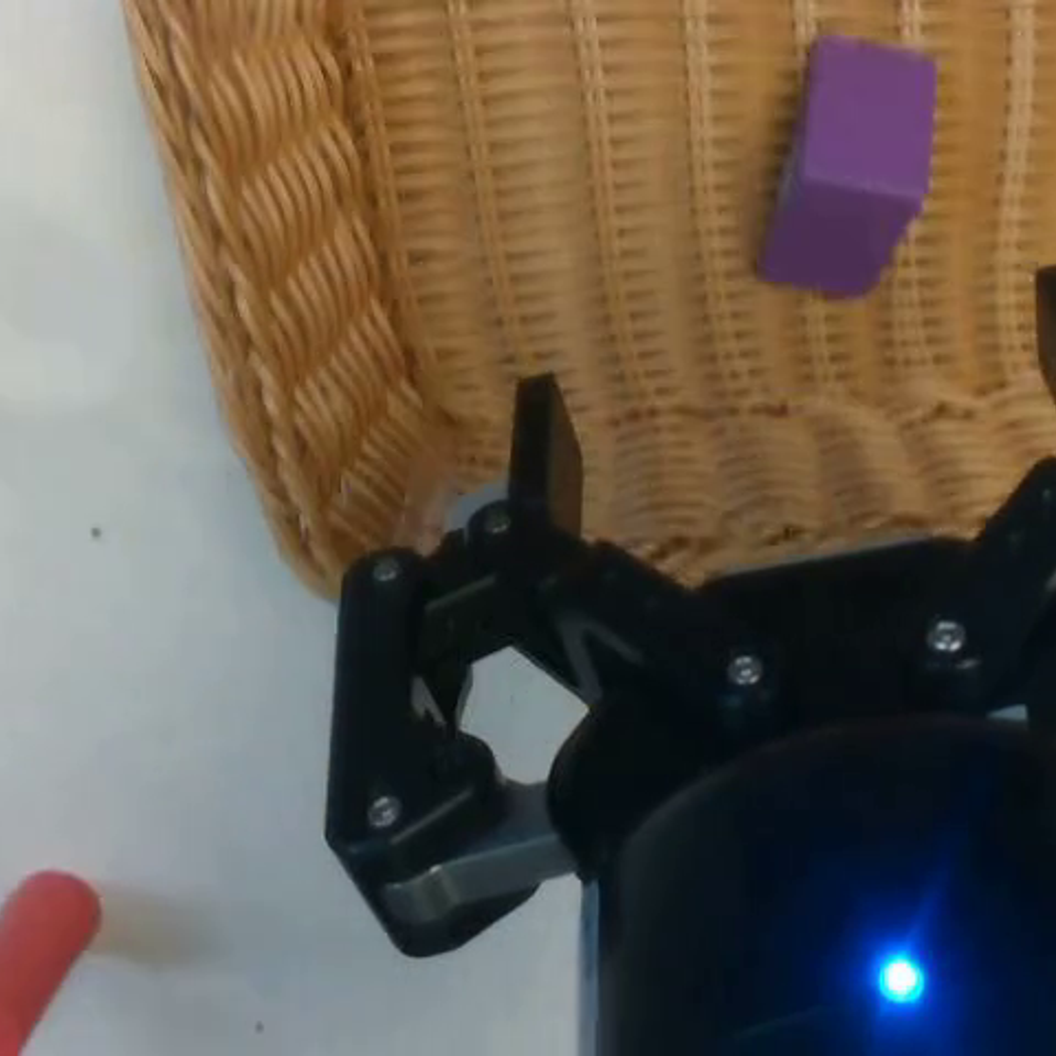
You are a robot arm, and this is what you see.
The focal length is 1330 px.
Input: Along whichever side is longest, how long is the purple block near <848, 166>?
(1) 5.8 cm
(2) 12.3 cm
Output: 1
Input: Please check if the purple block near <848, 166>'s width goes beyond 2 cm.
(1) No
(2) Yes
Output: 2
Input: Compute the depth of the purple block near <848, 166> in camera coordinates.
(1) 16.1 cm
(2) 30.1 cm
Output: 2
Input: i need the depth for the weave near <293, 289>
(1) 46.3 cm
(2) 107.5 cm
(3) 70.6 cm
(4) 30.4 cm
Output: 4
